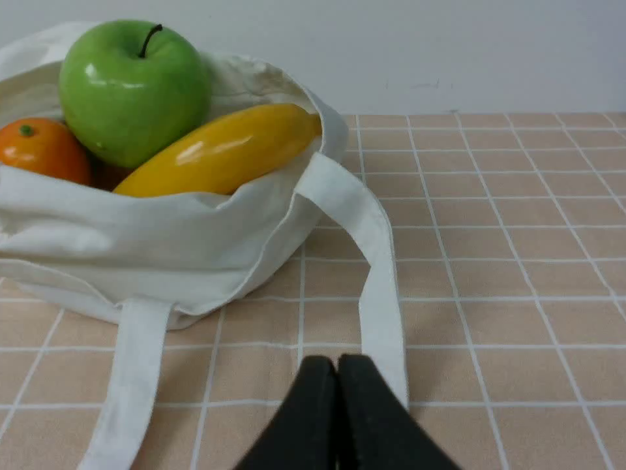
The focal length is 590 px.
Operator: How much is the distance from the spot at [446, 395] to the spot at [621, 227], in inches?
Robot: 8.2 inches
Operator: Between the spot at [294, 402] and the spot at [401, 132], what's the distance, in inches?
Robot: 18.6 inches
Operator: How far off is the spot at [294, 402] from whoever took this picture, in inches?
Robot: 3.7 inches
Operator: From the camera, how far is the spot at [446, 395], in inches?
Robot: 11.9 inches
